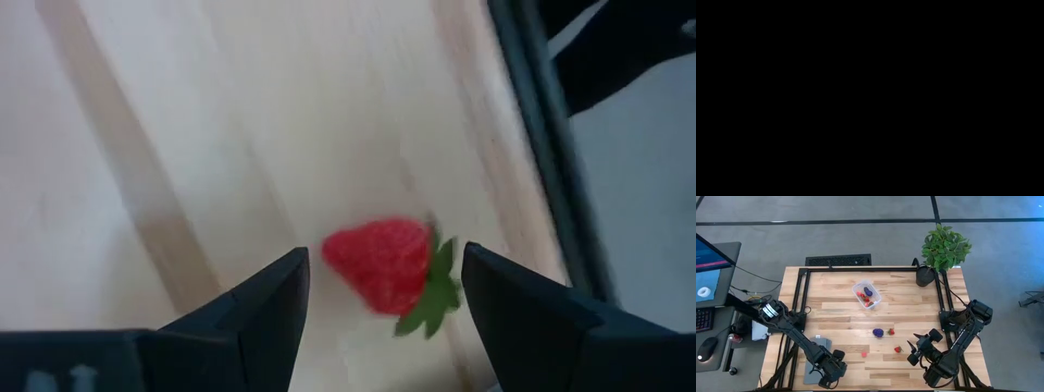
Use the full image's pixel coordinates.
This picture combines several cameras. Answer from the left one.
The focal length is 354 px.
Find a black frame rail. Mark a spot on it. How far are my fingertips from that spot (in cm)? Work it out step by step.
Where the fingertips would meet: pixel (384, 261), depth ≈ 11.0 cm
Black frame rail: pixel (543, 143), depth ≈ 14.7 cm
Forward = object depth - fingertip depth = 14.7 - 11.0 = 3.7 cm
Right of the fingertips ≈ 7.1 cm
Down from the fingertips ≈ -4.3 cm
Straight-line distance = √(forward² + right² + down²) = √(3.7² + 7.1² + (-4.3)²) = 9.1 cm
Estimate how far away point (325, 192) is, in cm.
12.8
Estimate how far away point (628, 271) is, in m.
0.19
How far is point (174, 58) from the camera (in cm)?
11.4
